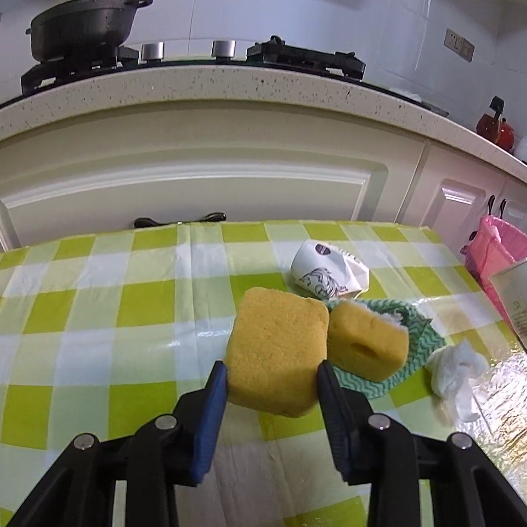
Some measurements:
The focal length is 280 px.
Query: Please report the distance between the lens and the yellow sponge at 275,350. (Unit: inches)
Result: 5.1 in
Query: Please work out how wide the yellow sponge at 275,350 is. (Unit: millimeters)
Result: 44 mm
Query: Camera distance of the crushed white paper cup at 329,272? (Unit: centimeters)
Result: 25.1 cm
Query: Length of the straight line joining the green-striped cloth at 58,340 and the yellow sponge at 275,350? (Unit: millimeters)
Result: 215 mm
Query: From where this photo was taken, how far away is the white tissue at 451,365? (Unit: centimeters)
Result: 19.5 cm
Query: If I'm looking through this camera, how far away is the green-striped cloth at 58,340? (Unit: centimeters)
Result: 20.7 cm
